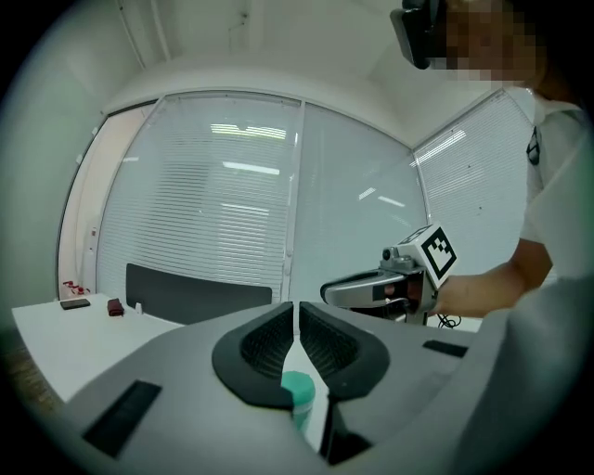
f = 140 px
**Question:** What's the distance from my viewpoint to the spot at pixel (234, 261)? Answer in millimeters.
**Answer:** roughly 650 millimeters

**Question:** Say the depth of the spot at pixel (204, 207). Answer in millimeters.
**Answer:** roughly 652 millimeters

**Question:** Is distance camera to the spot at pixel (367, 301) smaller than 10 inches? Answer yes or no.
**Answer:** yes

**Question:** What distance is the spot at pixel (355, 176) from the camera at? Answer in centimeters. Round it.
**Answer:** roughly 90 centimeters

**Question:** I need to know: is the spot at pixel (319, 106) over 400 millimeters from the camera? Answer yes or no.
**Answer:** yes

